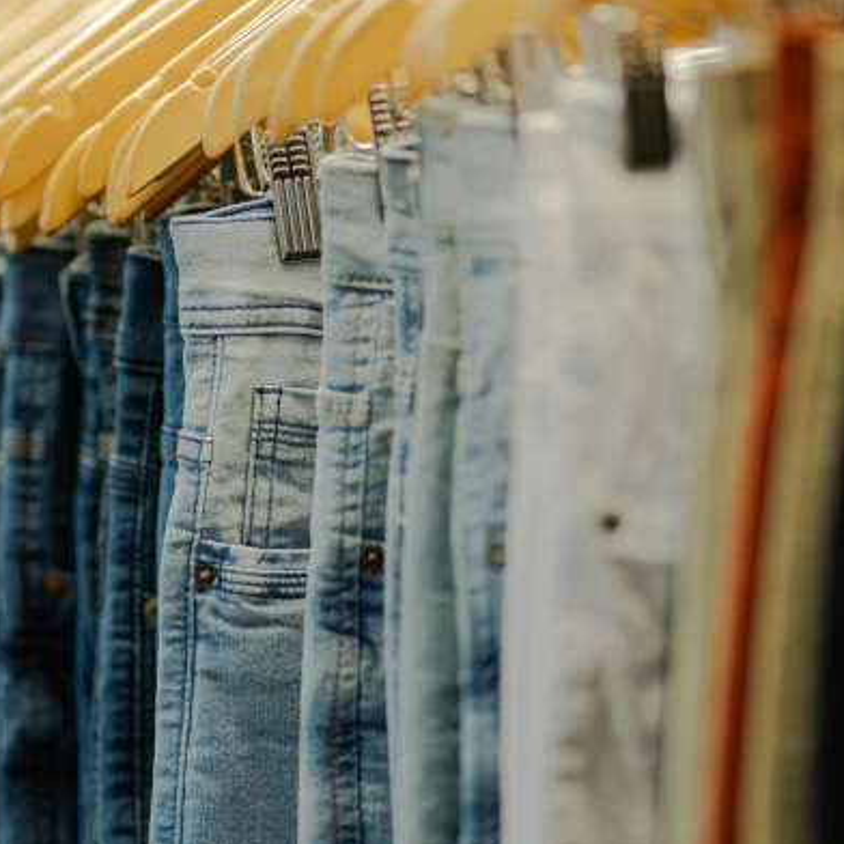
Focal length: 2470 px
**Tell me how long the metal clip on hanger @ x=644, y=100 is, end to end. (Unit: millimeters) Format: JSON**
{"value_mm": 50}

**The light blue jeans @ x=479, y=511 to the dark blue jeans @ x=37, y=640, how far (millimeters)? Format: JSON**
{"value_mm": 356}

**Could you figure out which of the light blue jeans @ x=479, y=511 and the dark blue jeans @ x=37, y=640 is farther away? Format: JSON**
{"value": "dark blue jeans"}

